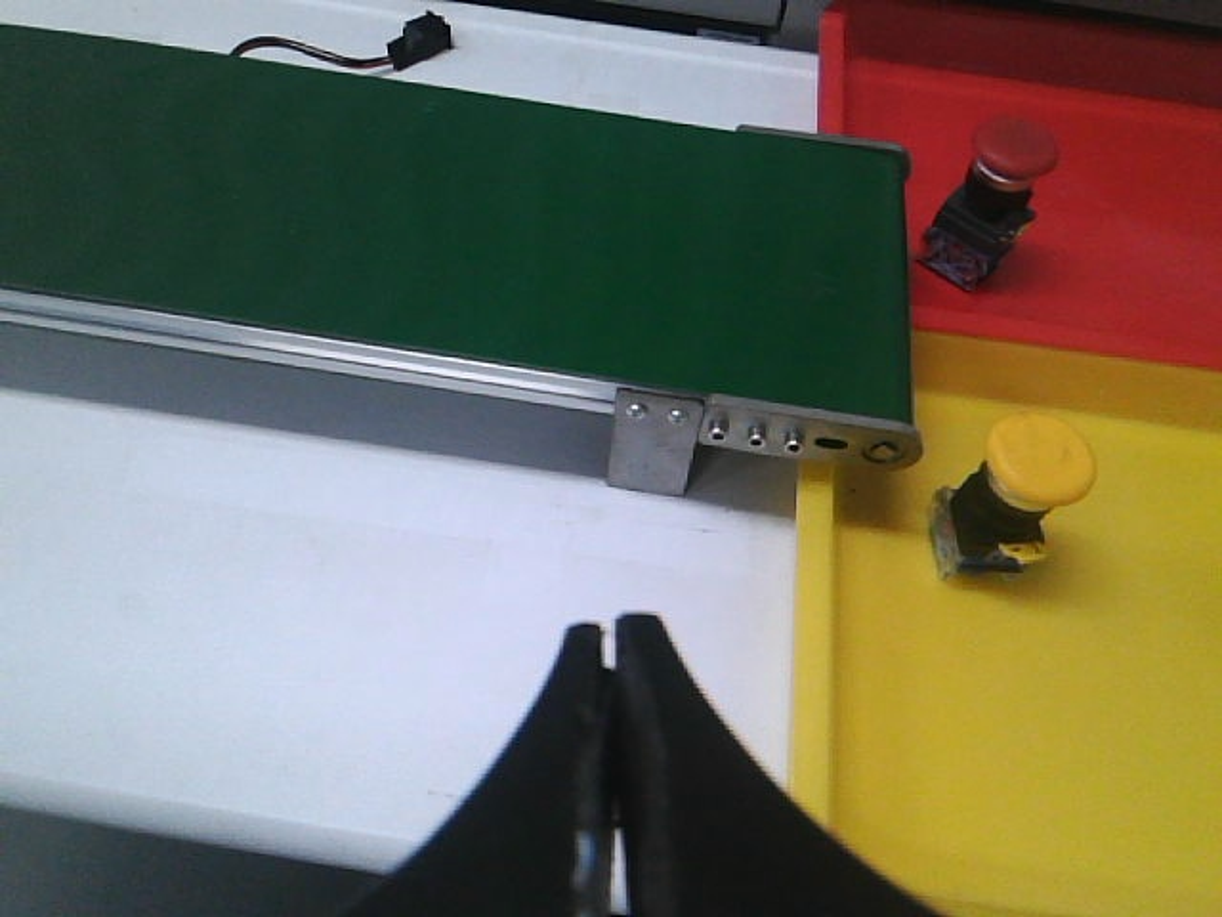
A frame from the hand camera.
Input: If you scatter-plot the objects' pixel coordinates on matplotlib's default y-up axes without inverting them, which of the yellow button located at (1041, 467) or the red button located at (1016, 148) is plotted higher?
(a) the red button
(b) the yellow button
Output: b
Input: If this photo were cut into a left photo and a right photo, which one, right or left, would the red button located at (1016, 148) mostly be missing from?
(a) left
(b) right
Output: a
